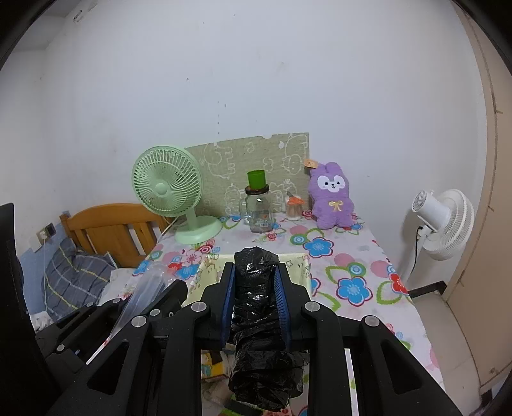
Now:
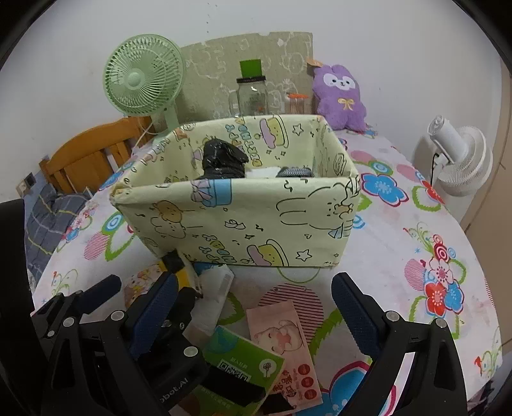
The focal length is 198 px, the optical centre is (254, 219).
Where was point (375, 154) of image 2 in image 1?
[355, 254]
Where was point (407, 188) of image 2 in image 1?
[374, 286]
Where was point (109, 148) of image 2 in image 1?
[131, 224]
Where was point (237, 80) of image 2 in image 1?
[246, 191]
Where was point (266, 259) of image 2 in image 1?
hidden
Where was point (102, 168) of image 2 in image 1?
[123, 239]
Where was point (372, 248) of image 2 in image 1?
hidden
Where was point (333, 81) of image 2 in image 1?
[326, 183]
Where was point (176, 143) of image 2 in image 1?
[206, 270]
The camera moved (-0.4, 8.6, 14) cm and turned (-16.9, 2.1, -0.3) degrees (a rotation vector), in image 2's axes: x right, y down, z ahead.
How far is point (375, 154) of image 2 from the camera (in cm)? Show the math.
Same point in image 1: (355, 254)
Lens distortion: too large to triangulate
Depth by eye ≈ 32.8 cm
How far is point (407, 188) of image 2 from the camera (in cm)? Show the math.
Same point in image 1: (374, 286)
Lens distortion: too large to triangulate
Depth by eye ≈ 24.5 cm
